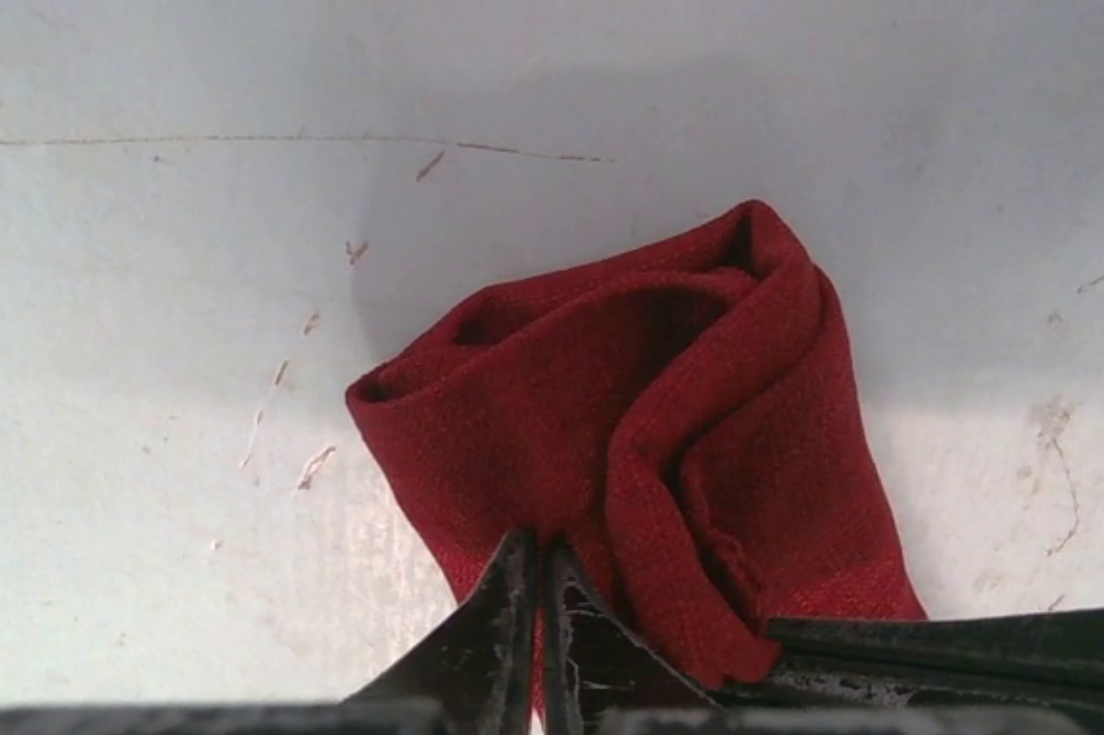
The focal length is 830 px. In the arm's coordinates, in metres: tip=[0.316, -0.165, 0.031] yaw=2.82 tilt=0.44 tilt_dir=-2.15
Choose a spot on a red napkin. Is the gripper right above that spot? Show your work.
Red napkin: at (617, 407)
Where the gripper would land: (530, 503)
Offset right in the image ≈ 0.013 m
Offset up in the image ≈ 0.030 m
Image right, in the arm's axes = (cos(yaw), sin(yaw)) = (cos(2.82), sin(2.82)) = (-0.949, 0.316)
Image up, in the arm's axes = (-sin(yaw), cos(yaw)) = (-0.316, -0.949)
Move = offset right × image right + offset up × image up = 0.013 × (-0.949, 0.316) + 0.030 × (-0.316, -0.949) = (-0.022, -0.024) m
Goal = tip + move = (0.316, -0.165) + (-0.022, -0.024) = (0.294, -0.189) m
Distance to move = √((-0.022)² + (-0.024)²) = 0.033 m
Lined up (within 0.02 m)? 0.033 ≥ 0.02, so no
